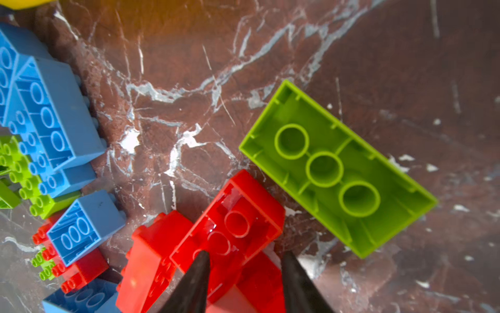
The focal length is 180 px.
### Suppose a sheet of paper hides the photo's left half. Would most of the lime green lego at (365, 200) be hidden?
No.

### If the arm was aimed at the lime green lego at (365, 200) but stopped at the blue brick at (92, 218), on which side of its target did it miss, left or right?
Left.

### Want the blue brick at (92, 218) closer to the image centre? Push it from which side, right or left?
Left.

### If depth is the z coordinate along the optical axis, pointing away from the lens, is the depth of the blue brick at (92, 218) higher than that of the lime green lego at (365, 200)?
Yes.

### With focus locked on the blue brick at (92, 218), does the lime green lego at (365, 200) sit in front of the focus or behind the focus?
In front of the focus.

